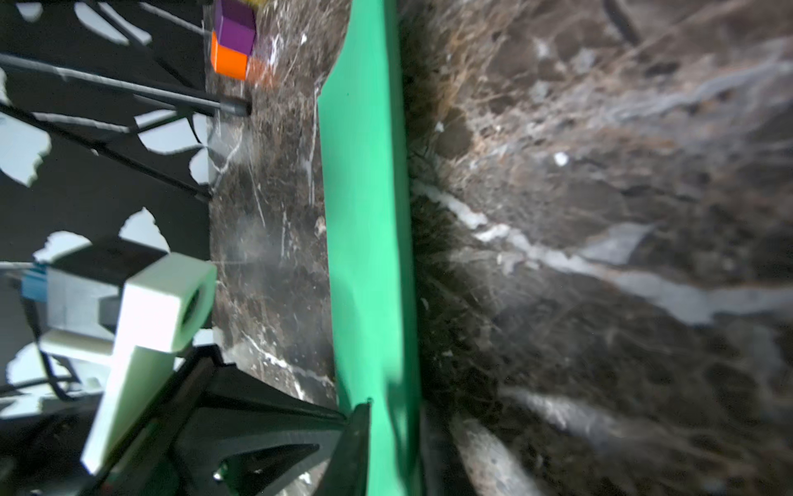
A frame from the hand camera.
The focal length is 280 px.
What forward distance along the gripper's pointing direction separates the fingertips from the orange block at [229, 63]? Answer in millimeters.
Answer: 276 mm
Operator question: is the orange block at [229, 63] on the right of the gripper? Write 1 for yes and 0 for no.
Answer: 0
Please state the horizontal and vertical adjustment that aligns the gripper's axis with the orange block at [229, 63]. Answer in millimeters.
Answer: 170 mm to the left, 125 mm up
